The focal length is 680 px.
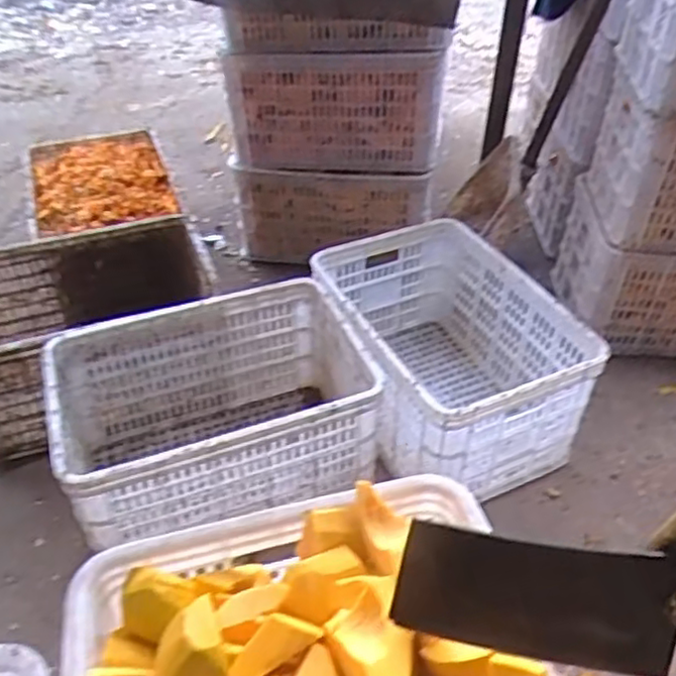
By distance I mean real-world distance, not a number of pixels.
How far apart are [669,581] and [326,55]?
1.82m

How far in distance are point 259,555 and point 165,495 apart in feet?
1.61

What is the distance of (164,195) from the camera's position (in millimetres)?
1871

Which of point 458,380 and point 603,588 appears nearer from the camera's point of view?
point 603,588

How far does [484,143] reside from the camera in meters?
2.56

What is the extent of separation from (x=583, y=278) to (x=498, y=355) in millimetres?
302

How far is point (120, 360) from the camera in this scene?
134.7 cm

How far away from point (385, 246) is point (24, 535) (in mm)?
932

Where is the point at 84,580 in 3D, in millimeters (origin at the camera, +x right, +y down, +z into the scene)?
(-211, 202, 569)

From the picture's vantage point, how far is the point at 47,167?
205.4 centimetres

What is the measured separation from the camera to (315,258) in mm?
1445

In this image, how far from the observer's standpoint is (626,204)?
4.606ft

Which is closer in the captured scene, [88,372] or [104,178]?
[88,372]

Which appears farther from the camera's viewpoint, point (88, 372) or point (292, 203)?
point (292, 203)

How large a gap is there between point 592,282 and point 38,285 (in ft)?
4.25

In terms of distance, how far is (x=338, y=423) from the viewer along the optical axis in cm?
110.0

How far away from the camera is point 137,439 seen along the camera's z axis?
142.4cm

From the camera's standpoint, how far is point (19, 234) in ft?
7.10

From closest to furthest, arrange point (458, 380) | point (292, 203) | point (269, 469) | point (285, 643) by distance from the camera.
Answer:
point (285, 643), point (269, 469), point (458, 380), point (292, 203)

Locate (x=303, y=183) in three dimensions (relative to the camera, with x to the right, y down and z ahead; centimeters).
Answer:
(-9.5, -42.2, 185.8)

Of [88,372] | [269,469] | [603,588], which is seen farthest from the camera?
[88,372]

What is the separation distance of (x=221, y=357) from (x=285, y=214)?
2.124 ft

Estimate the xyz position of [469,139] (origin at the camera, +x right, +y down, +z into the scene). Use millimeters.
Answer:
(524, -789, 2716)
